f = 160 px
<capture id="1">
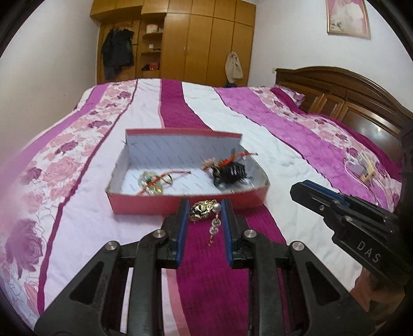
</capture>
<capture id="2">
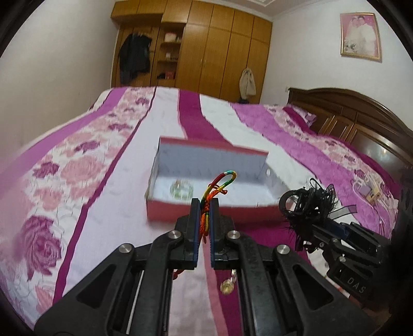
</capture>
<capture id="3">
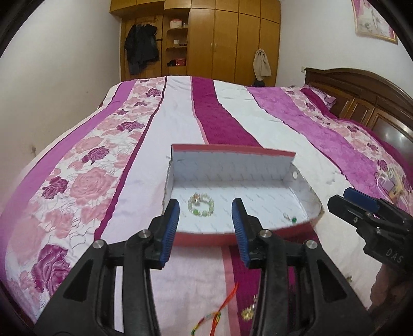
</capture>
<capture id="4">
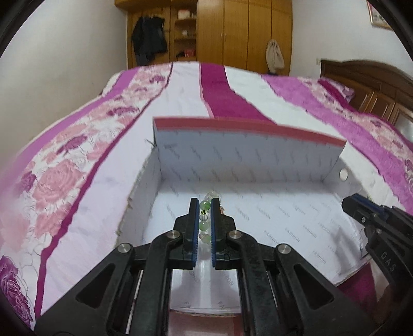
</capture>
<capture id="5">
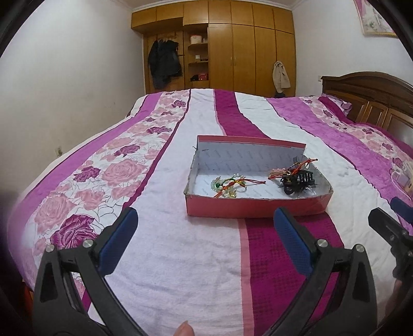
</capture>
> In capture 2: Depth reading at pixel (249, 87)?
249.3 centimetres
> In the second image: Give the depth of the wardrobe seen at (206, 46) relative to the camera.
211.5 centimetres
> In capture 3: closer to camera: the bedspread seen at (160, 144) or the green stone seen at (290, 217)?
the green stone
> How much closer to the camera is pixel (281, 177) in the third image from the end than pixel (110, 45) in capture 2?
158.4 centimetres
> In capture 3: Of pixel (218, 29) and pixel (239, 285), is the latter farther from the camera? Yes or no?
no
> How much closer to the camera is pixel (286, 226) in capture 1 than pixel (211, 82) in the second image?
219.9 centimetres
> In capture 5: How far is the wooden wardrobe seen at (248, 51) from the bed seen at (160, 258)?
287.9 centimetres
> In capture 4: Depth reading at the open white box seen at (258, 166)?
19.9 centimetres
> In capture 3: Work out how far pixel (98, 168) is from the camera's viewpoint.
33.2 centimetres
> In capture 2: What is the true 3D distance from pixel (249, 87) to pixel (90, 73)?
270.1 centimetres
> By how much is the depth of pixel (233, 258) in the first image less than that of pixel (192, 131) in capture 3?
48.1 centimetres
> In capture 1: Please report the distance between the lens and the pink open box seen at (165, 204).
22.2 centimetres
